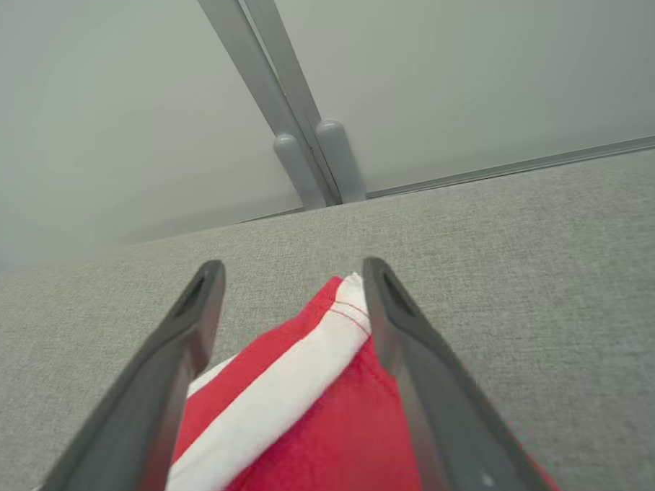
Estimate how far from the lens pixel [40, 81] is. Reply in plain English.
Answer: About 43.2 cm.
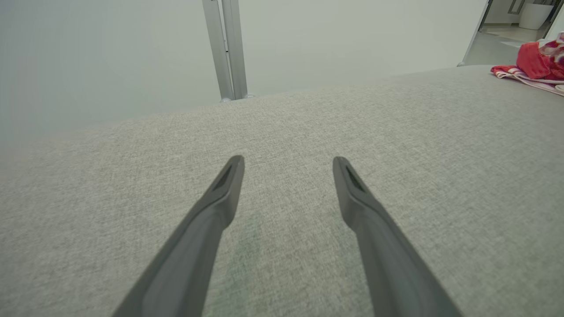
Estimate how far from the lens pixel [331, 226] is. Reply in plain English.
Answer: About 11.6 cm.
